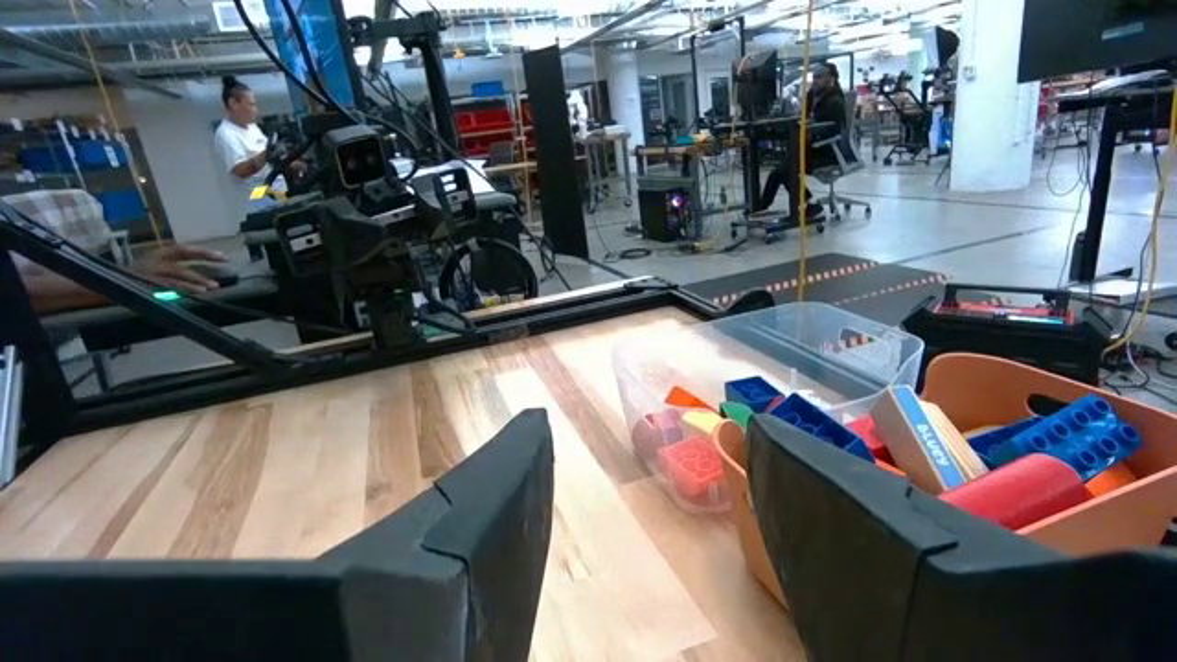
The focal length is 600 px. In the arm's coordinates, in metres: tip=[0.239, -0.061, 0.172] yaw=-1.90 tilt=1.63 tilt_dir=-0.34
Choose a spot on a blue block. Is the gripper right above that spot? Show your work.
Blue block: pixel (1080, 434)
Going straight down, the gripper lands: below the picture
Offset right in the picture: about 0.218 m
Offset up in the picture: about 0.166 m
Picture right, in the arm's axes = (cos(yaw), sin(yaw)) = (cos(-1.90), sin(-1.90)) = (-0.323, -0.946)
Picture up, in the arm's axes = (-sin(yaw), cos(yaw)) = (0.946, -0.323)
Move = offset right * picture right + offset up * picture up = 0.218 * (-0.323, -0.946) + 0.166 * (0.946, -0.323) = (0.087, -0.260) m
New position = tip + move = (0.239, -0.061) + (0.087, -0.260) = (0.326, -0.321) m
Length of the move = sqrt(0.087^2 + (-0.260)^2) = 0.274 m
Lined up (within 0.02 m)? 0.274 >= 0.02, so no
